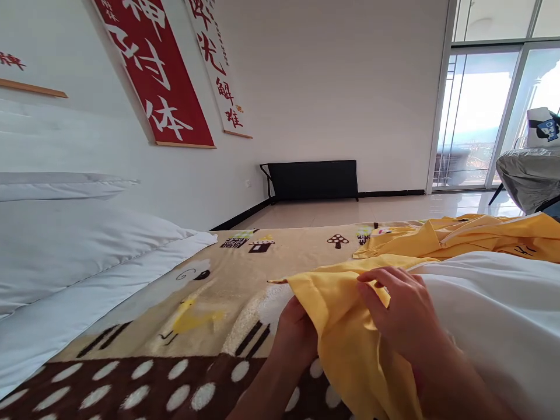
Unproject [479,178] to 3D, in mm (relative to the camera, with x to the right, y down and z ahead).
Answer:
(5050, -1129, 3481)

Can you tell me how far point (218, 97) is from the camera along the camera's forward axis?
1.82 meters

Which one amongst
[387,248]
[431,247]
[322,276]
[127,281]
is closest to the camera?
[322,276]

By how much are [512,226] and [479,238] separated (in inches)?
4.70

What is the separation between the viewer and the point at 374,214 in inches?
69.96

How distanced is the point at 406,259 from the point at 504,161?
150.2 cm

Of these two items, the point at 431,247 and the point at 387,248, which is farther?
the point at 387,248

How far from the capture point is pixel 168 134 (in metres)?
1.47

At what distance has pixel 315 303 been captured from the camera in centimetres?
22.6

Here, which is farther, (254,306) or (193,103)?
(193,103)

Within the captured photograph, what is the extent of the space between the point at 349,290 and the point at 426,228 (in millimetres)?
467

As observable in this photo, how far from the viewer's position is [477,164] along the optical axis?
312.4cm

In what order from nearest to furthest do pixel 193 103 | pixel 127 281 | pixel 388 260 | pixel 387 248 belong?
pixel 388 260 < pixel 387 248 < pixel 127 281 < pixel 193 103

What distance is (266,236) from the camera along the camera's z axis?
90.7 centimetres

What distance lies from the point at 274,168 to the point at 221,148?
0.75 metres

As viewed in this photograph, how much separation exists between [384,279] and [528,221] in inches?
25.20

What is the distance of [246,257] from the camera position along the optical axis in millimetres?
756

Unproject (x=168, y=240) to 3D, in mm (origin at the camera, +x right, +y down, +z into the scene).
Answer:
(-314, 121, 727)

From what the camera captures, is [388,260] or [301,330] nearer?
[301,330]

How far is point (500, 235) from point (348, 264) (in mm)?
493

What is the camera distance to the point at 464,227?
435mm

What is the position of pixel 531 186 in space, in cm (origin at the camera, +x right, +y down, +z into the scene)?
(182.9, -23.4, 85.6)

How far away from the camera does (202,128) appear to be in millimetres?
1690
